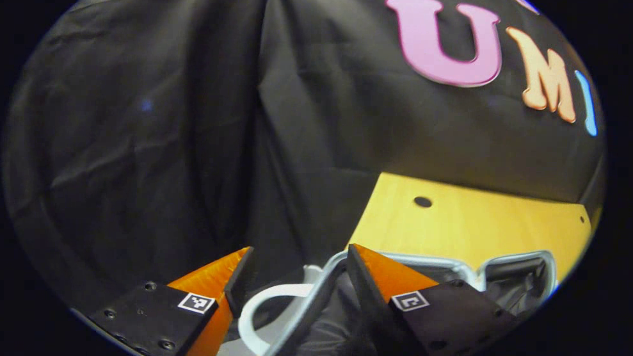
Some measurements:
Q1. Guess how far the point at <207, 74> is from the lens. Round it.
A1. Roughly 43 centimeters

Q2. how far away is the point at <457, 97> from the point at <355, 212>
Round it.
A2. Roughly 54 centimeters

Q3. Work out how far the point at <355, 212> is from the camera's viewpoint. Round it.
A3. Roughly 73 centimeters

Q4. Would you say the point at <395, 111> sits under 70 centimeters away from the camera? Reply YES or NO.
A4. YES

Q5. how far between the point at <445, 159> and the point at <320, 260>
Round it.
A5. Roughly 72 centimeters

